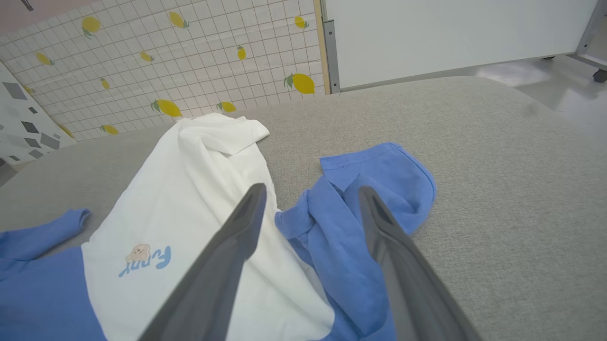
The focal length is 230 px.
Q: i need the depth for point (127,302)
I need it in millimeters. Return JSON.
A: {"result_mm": 217}
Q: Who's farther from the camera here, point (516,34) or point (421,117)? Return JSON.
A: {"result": "point (516,34)"}
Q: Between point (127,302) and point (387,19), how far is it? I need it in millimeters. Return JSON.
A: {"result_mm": 1120}
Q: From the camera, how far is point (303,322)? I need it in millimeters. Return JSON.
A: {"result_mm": 184}
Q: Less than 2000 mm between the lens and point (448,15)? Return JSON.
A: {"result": true}
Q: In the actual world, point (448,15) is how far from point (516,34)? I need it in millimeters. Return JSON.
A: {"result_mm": 318}
